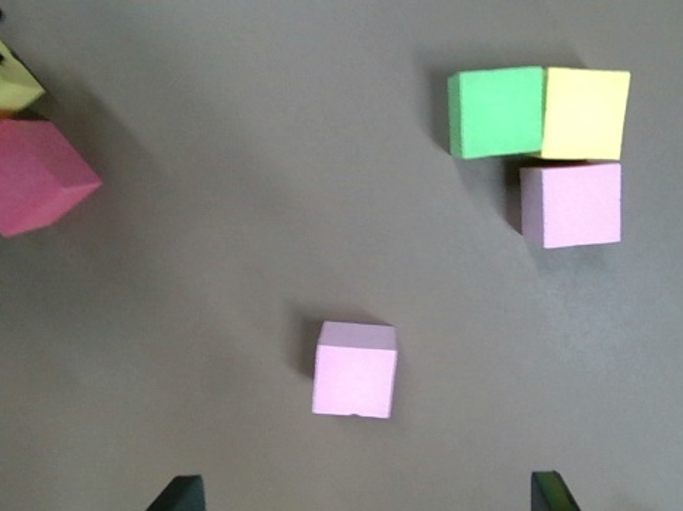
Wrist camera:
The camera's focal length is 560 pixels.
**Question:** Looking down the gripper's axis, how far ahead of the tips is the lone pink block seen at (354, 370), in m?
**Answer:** 0.271 meters in the pointing direction.

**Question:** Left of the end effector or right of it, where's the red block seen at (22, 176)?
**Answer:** Left, that's it.

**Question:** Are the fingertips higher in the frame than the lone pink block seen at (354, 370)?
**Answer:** No.

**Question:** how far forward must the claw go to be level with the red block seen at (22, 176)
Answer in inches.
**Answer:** Around 9.4 inches forward.

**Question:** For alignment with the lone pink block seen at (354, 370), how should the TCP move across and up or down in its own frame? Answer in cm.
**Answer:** Go 2.7 centimeters to the left and 4.4 centimeters down.

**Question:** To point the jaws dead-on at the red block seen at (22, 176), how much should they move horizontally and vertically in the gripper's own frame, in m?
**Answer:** To line the gripper up with the red block seen at (22, 176) in its own frame, it should move 0.257 meters to the left and 0.105 meters up.

